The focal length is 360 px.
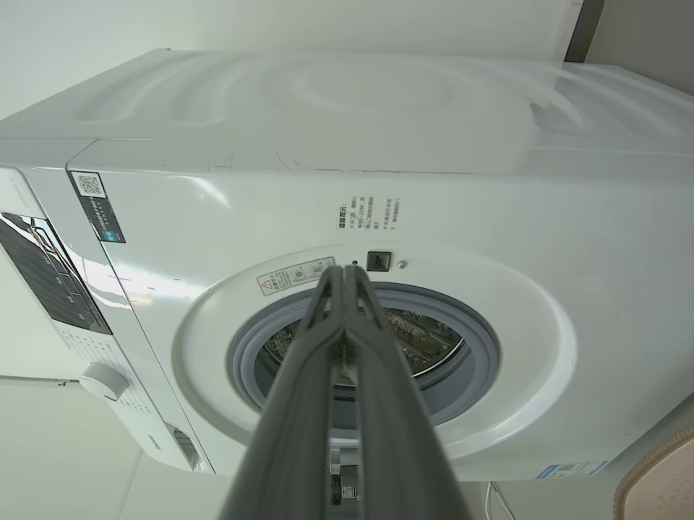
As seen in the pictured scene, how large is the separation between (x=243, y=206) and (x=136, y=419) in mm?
434

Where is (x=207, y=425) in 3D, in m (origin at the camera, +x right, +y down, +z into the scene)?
(-0.202, 0.239, 0.511)

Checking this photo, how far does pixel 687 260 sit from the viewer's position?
32.1 centimetres

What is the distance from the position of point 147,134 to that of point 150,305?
0.162 m

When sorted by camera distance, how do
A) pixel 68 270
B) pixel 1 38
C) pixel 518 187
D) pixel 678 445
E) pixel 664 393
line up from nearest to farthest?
pixel 518 187 < pixel 68 270 < pixel 678 445 < pixel 664 393 < pixel 1 38

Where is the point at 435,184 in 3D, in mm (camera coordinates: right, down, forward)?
(65, -57, 266)

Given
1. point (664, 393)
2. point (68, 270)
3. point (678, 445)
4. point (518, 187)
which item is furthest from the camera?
point (664, 393)

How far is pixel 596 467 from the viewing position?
0.640m

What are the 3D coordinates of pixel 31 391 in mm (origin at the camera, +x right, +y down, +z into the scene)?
(-1189, 495, 1284)

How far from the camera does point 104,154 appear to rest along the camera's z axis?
26.8 cm

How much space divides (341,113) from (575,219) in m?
0.237

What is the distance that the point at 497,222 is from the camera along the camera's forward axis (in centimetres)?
28.9

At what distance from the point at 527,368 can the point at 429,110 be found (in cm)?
34.1

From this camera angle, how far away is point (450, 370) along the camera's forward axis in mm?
555

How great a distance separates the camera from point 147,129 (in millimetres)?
304

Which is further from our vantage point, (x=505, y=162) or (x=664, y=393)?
(x=664, y=393)

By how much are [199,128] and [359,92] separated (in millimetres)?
207

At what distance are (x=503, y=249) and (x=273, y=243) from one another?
19.4 centimetres

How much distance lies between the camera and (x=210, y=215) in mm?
280

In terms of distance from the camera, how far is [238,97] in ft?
1.278

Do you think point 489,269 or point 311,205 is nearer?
point 311,205

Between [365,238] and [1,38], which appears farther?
[1,38]

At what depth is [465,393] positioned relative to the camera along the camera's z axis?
0.496 meters
